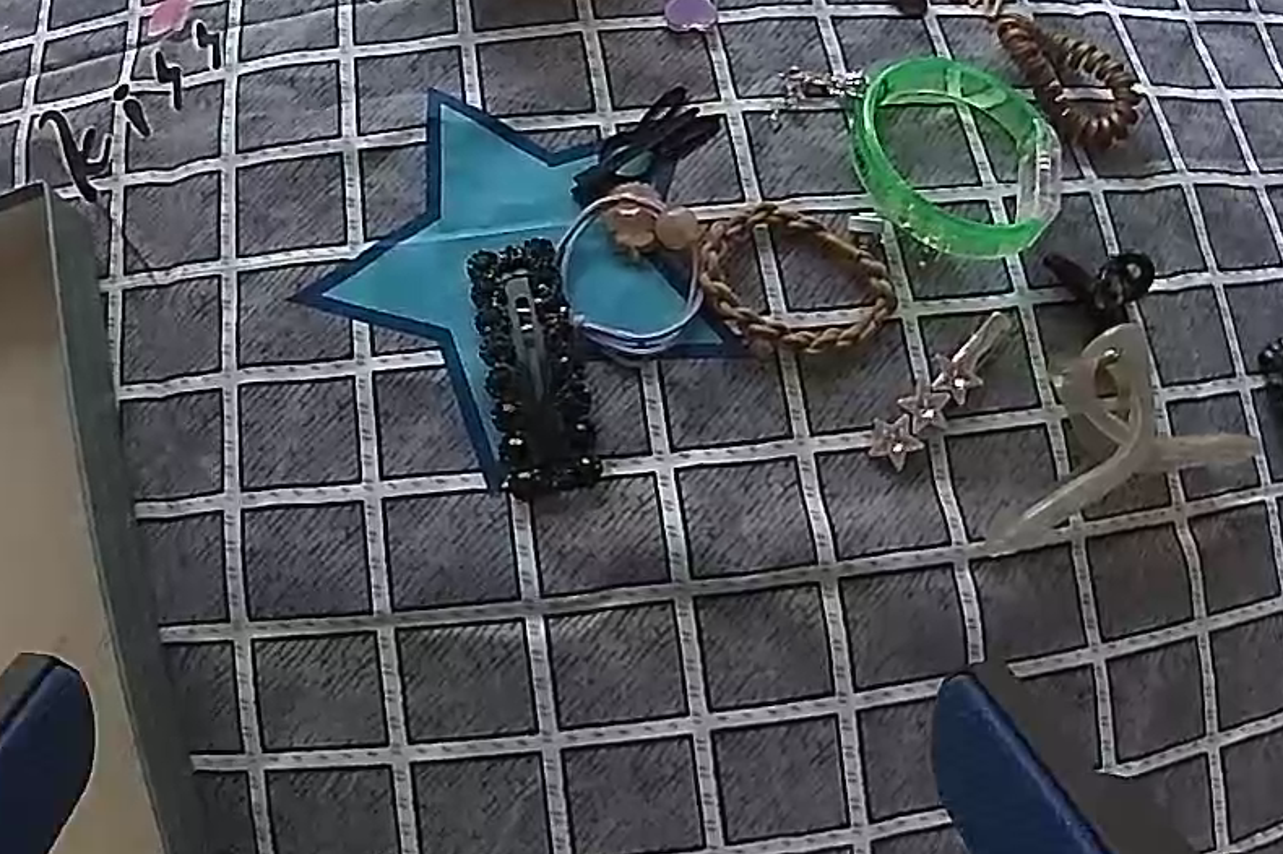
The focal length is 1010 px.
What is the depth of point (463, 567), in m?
0.29
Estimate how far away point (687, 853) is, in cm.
25.8
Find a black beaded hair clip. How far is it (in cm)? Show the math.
Location: (527, 340)
Edges: (516, 245), (551, 491)
Apparent size = √((551 − 516)² + (491 − 245)²) = 248 px
Actual size ≈ 7.8 cm
Depth = focal length × actual size ÷ apparent size = 1010 × 7.8 ÷ 248 = 31.8 cm
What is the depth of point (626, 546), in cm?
28.5
